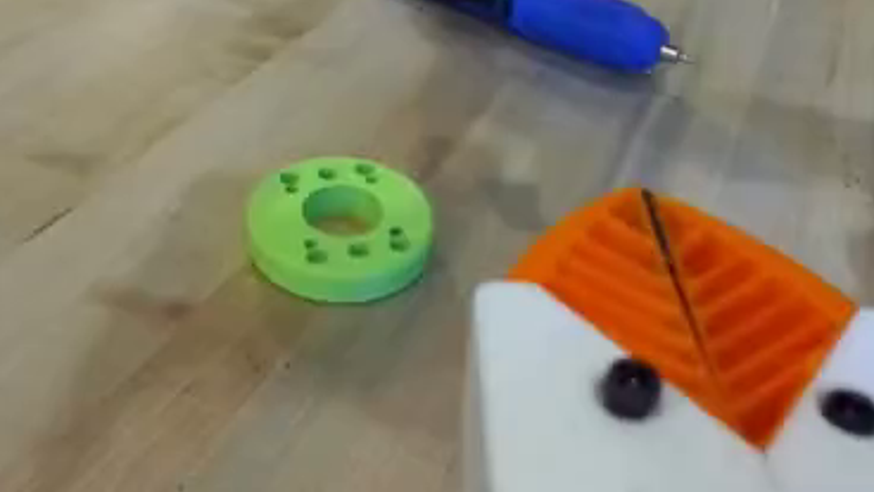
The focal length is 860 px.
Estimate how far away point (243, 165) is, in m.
0.459
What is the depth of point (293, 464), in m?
0.322
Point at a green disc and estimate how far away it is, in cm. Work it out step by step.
Pixel: (338, 212)
Opposite edges: (248, 230), (431, 230)
Apparent span = 431 − 248 = 183 px
Physical span ≈ 8.4 cm
Depth = focal length × physical span / apparent span = 860 × 8.4 / 183 = 39.5 cm
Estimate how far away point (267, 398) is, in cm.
34.4
